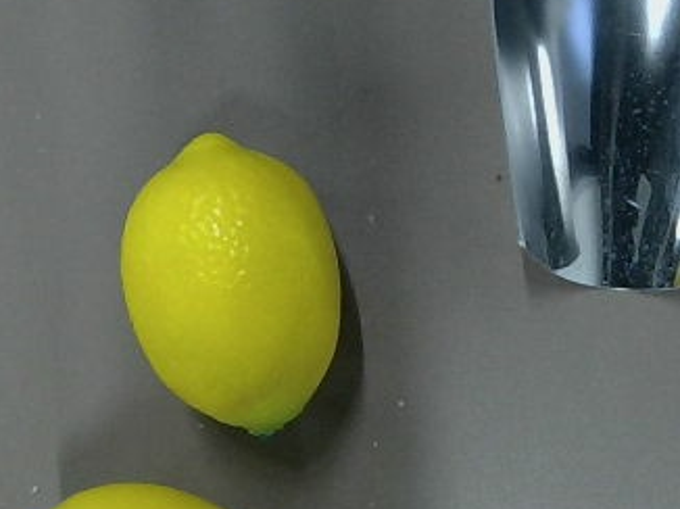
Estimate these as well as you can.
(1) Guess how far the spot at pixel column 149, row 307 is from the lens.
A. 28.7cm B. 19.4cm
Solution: A
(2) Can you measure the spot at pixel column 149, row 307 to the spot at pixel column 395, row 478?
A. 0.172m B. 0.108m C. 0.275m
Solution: B
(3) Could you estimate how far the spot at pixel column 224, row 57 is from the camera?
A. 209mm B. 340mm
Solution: B
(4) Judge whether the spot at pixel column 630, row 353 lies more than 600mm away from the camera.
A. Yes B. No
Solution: B
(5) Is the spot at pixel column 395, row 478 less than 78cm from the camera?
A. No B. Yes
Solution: B
